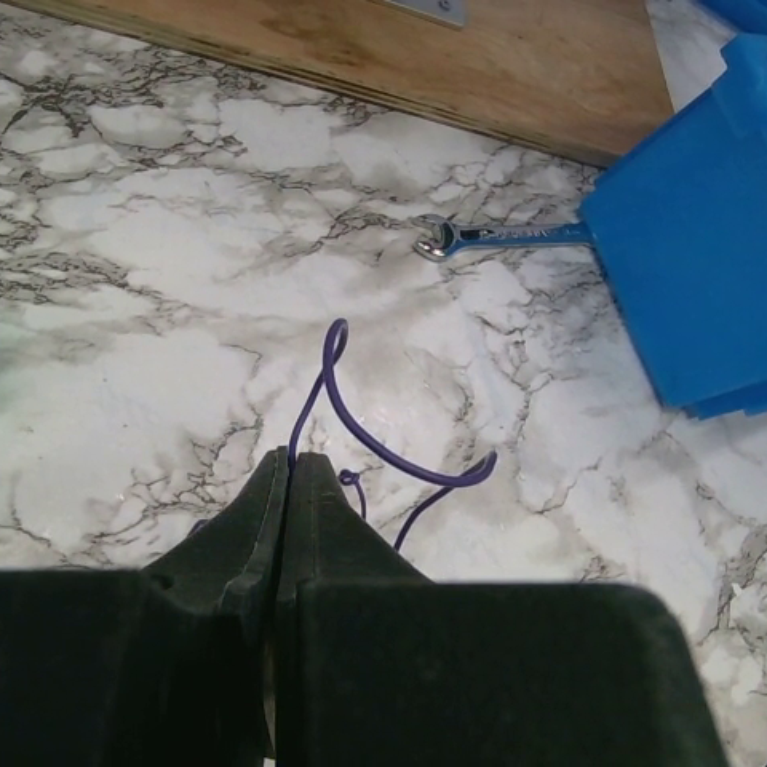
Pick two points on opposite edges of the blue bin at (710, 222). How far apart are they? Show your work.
Physical size ~ 15.9 cm
Edge pixels: (707, 91), (707, 416)
Apparent size = 416 - 91 = 325 px
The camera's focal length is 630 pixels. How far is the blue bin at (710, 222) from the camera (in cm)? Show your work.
Distance from the camera = focal length * physical size / apparent size = 630 * 15.9 / 325 = 30.8 cm
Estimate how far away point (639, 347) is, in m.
0.34
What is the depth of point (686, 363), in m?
0.32
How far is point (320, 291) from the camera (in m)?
0.28
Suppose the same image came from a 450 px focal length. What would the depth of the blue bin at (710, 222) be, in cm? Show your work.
Distance from the camera = focal length * physical size / apparent size = 450 * 15.9 / 325 = 22.0 cm
